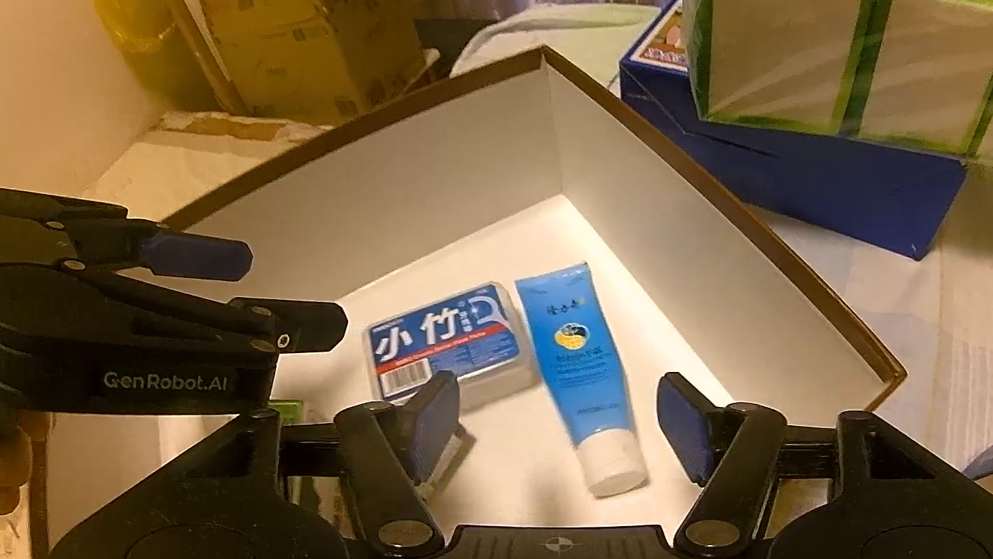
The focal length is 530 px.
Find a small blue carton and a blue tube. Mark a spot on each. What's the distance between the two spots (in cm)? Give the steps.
Small blue carton: at (884, 197), depth ~ 27.4 cm
Blue tube: at (580, 365), depth ~ 26.5 cm
Offset in the image plane ~ 20.8 cm
Depth offset = 27.4 - 26.5 = 0.9 cm
Distance = sqrt(offset in the image plane**2 + depth offset**2) = sqrt(20.8**2 + 0.9**2) = 20.8 cm
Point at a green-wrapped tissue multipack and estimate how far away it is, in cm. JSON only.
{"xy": [849, 10], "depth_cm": 19.0}
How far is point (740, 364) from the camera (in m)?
0.232
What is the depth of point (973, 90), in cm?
19.6
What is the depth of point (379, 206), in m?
0.292
